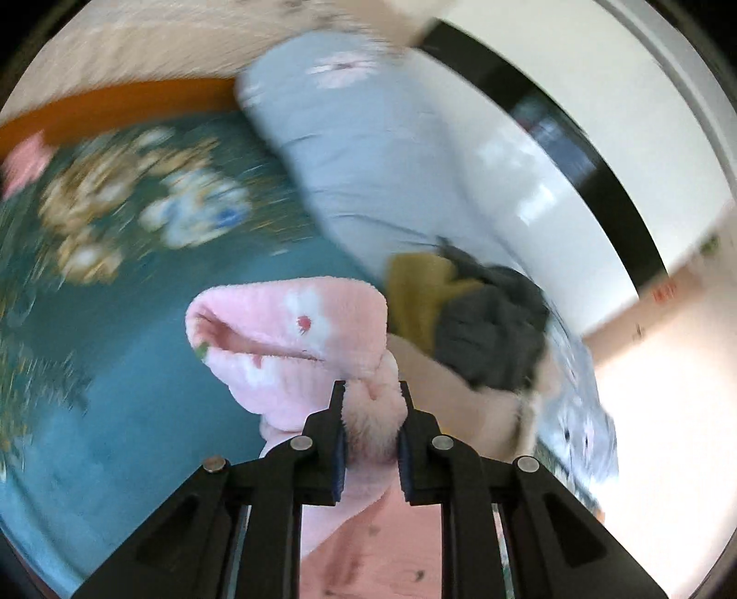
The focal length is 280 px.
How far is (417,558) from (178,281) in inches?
19.21

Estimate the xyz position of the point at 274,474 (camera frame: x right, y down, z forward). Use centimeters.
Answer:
(-2.3, 4.1, 6.2)

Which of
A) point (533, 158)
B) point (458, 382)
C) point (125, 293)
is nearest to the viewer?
point (125, 293)

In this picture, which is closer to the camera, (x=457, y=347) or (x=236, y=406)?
(x=236, y=406)

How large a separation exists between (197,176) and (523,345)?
0.68 meters

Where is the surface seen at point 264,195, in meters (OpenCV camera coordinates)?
(-0.206, -0.245, 0.518)

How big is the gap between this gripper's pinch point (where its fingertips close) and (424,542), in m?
0.32

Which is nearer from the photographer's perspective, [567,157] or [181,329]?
[181,329]

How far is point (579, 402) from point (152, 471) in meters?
1.07

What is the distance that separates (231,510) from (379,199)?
61.1cm

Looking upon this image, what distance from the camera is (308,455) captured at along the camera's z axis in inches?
2.79

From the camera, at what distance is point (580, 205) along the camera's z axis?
3.847 ft

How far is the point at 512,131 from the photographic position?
1148 mm

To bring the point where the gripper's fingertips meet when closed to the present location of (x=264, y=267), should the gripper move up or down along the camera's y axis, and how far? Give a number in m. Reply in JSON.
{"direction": "up", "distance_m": 0.111}

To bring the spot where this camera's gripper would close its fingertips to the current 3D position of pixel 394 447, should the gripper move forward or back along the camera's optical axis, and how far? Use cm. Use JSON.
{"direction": "back", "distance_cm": 4.3}

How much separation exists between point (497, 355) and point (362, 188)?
43.3cm

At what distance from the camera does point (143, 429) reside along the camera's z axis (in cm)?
21.4

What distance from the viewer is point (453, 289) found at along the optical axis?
19.13 inches

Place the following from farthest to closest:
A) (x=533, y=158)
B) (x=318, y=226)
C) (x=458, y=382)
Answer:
1. (x=533, y=158)
2. (x=318, y=226)
3. (x=458, y=382)

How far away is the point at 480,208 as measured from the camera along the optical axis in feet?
4.74

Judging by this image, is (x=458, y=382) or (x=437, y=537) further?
(x=458, y=382)

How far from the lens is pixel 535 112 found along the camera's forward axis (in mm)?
1328

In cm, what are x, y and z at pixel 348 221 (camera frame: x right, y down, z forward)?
(-3.8, -19.9, 57.9)

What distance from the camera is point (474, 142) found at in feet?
4.19

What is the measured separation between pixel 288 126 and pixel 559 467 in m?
1.16

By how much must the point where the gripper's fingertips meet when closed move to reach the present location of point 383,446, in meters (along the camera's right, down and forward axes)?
(0.006, 0.008, -0.044)

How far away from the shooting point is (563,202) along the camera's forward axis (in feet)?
4.00
